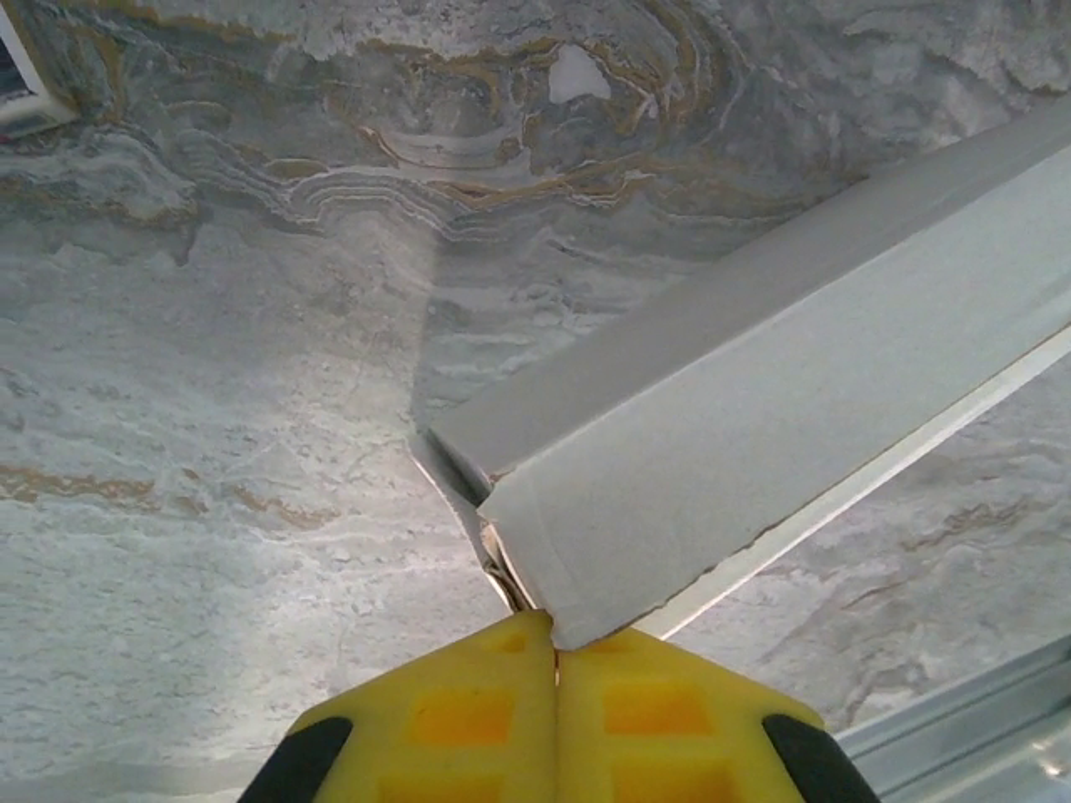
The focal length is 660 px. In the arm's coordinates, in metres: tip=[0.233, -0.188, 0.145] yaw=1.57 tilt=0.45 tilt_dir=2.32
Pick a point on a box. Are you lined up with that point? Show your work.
Box: pixel (623, 480)
Where the gripper would land: (423, 457)
Error right in the image: about 0.011 m
Error up in the image: about 0.024 m (measured in the arm's xy plane; from this camera angle, the point appears below the landing spot)
Image right, in the arm's axes = (cos(yaw), sin(yaw)) = (cos(1.57), sin(1.57)) = (0.001, 1.000)
Image up, in the arm's axes = (-sin(yaw), cos(yaw)) = (-1.000, 0.001)
Move = error right * image right + error up * image up = 0.011 * (0.001, 1.000) + 0.024 * (-1.000, 0.001) = (-0.024, 0.011) m
New position = tip + move = (0.233, -0.188) + (-0.024, 0.011) = (0.209, -0.177) m
Distance to move = sqrt((-0.024)^2 + 0.011^2) = 0.026 m
Lined up (within 0.02 m)? 0.026 >= 0.02, so no
